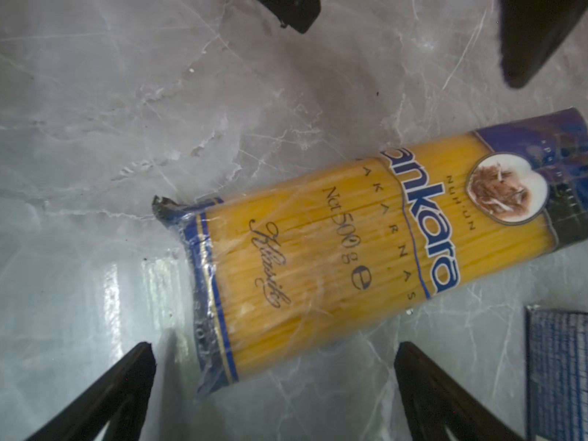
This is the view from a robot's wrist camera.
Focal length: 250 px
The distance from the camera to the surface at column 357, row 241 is 11.0cm.
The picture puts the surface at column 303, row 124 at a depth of 15.7cm.
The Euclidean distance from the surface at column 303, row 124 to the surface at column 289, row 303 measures 10.6cm.
